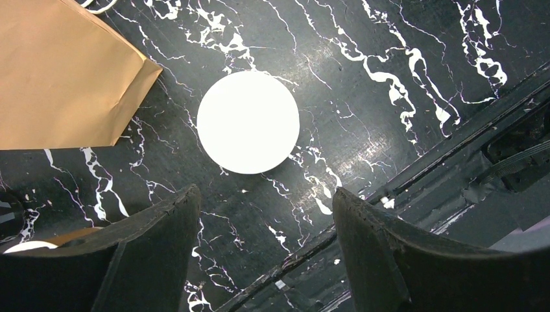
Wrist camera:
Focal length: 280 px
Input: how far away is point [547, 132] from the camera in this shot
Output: 32.5 cm
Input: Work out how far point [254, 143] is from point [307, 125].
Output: 11.0 cm
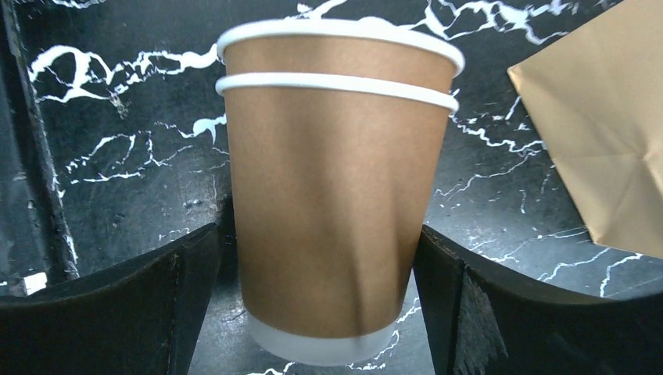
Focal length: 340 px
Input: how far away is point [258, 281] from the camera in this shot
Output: 11.6 cm
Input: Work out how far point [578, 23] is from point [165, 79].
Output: 22.4 cm
